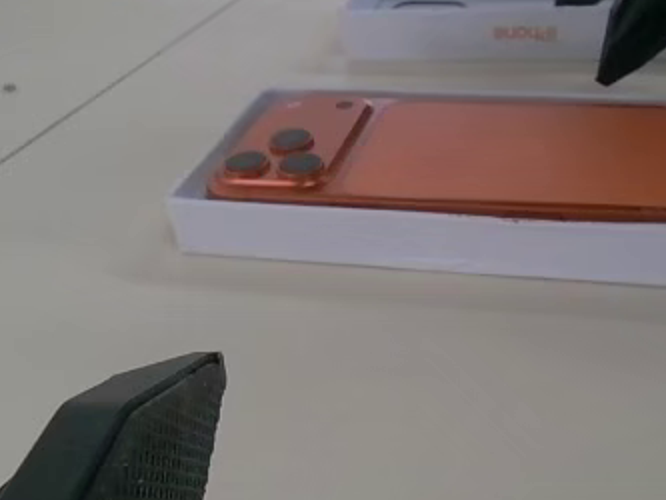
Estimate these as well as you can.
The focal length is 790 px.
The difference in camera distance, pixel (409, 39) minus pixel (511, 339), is 18.0 centimetres.
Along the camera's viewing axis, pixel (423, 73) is 37.4 centimetres out.
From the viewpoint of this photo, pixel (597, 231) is 21.8 centimetres away.
